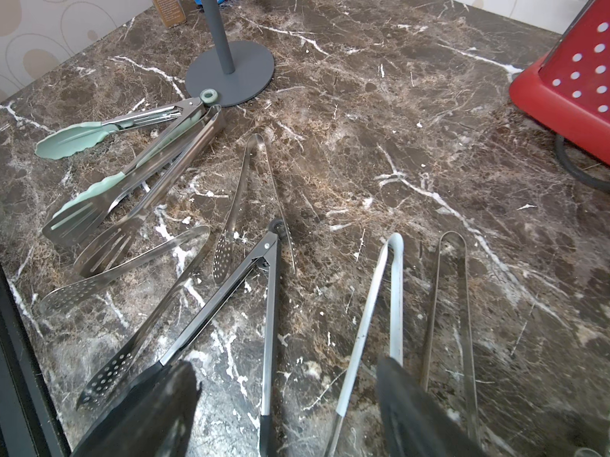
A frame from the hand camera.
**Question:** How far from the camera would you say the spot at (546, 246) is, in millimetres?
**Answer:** 254 millimetres.

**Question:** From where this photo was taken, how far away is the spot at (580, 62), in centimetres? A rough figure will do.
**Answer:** 25 centimetres.

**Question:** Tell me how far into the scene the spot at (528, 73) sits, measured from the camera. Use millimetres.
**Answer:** 299 millimetres.

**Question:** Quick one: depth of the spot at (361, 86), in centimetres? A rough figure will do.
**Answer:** 36 centimetres.

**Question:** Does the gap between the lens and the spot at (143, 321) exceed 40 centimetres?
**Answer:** No.

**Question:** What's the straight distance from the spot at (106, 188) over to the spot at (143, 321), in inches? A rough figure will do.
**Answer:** 6 inches.

